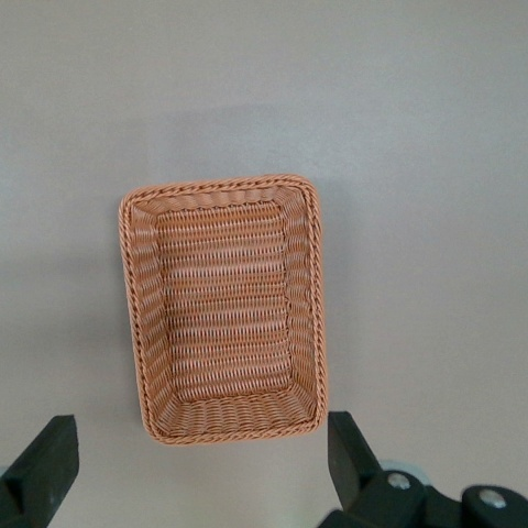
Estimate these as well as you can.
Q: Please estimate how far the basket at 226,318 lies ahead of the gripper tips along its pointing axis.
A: Still 42.8 centimetres.
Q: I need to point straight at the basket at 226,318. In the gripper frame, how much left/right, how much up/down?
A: The gripper should go 0.7 centimetres to the right and 6.4 centimetres down.
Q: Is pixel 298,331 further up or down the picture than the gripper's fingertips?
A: In the picture, pixel 298,331 appears further up.
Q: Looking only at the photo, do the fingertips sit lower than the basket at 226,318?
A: Yes.
